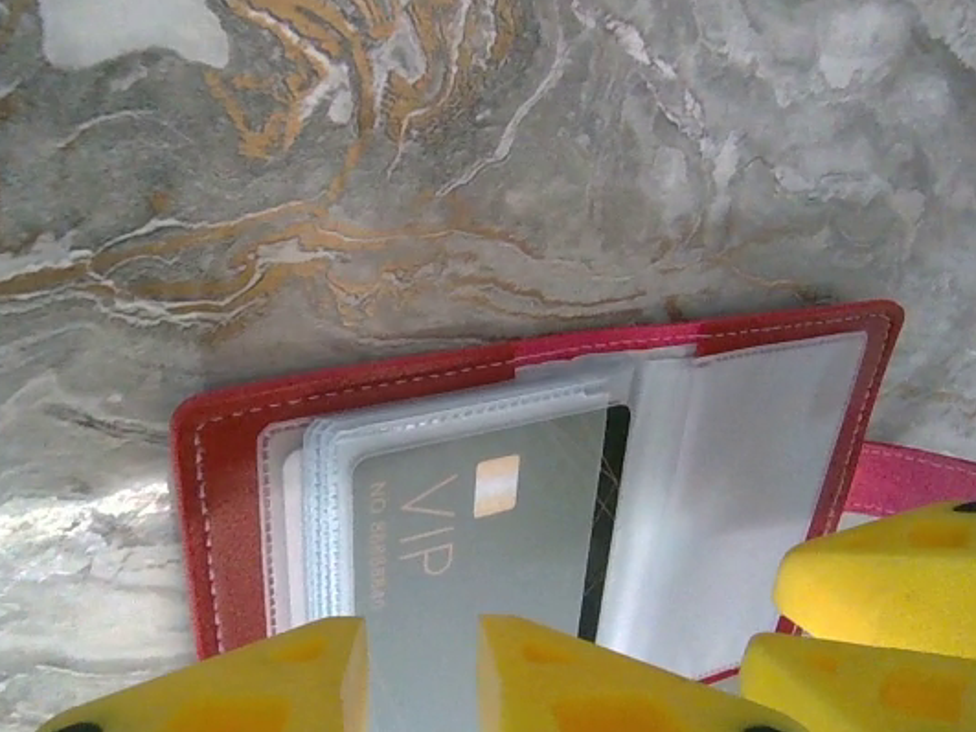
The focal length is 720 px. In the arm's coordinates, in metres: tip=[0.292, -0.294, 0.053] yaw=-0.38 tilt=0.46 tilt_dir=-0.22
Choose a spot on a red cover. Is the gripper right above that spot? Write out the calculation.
Red cover: at (215, 429)
Going straight down, the gripper lands at: (345, 544)
Error right in the image: about -0.017 m
Error up in the image: about 0.021 m
Image right, in the arm's axes = (cos(yaw), sin(yaw)) = (cos(-0.38), sin(-0.38)) = (0.929, -0.371)
Image up, in the arm's axes = (-sin(yaw), cos(yaw)) = (0.371, 0.929)
Move = error right * image right + error up * image up = -0.017 * (0.929, -0.371) + 0.021 * (0.371, 0.929) = (-0.008, 0.026) m
Target = tip + move = (0.292, -0.294) + (-0.008, 0.026) = (0.284, -0.268) m
Length of the move = sqrt((-0.008)^2 + 0.026^2) = 0.027 m
Lined up (within 0.02 m)? 0.027 >= 0.02, so no
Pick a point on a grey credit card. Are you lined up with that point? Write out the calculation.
Grey credit card: at (489, 521)
Going straight down, the gripper lands at: (345, 544)
Error right in the image: about 0.027 m
Error up in the image: about -0.003 m
Image right, in the arm's axes = (cos(yaw), sin(yaw)) = (cos(-0.38), sin(-0.38)) = (0.929, -0.371)
Image up, in the arm's axes = (-sin(yaw), cos(yaw)) = (0.371, 0.929)
Move = error right * image right + error up * image up = 0.027 * (0.929, -0.371) + (-0.003) * (0.371, 0.929) = (0.024, -0.013) m
Target = tip + move = (0.292, -0.294) + (0.024, -0.013) = (0.316, -0.307) m
Length of the move = sqrt(0.024^2 + (-0.013)^2) = 0.027 m
Lined up (within 0.02 m)? 0.027 >= 0.02, so no
